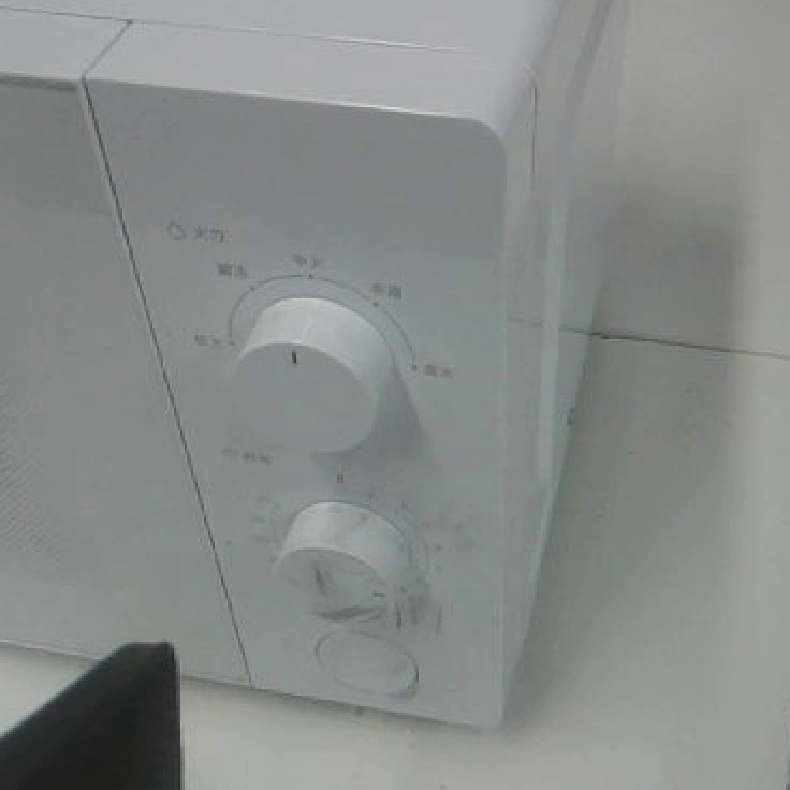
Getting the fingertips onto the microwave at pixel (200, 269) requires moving 6.7 centimeters to the left, 1.8 centimeters up and 16.0 centimeters forward.
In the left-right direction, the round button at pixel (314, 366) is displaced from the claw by 3.9 centimeters to the left.
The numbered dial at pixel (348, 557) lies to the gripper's left.
